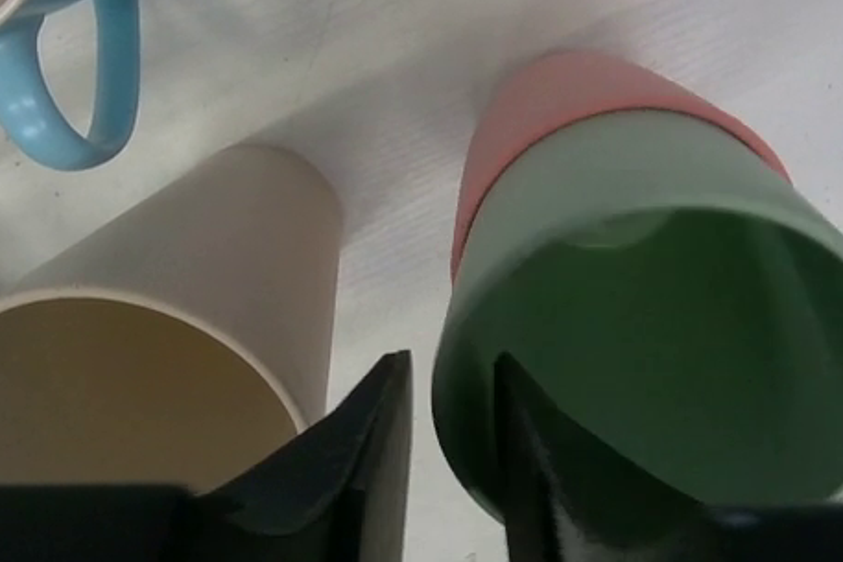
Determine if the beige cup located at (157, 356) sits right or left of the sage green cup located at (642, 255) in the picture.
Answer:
Left
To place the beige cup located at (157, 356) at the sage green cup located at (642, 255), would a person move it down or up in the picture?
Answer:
Up
